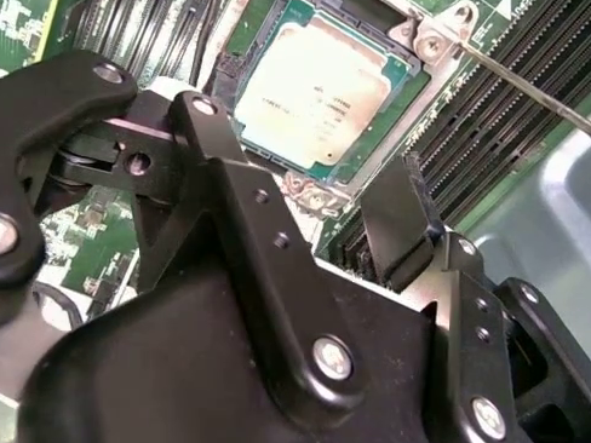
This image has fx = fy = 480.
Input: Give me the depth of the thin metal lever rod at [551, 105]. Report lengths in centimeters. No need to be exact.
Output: 11
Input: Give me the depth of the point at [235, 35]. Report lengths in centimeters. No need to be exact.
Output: 15
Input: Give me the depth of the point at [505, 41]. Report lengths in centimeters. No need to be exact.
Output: 15
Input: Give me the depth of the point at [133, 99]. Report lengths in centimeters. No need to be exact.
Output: 10
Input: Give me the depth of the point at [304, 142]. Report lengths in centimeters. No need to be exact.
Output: 17
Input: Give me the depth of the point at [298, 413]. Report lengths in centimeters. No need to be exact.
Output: 6
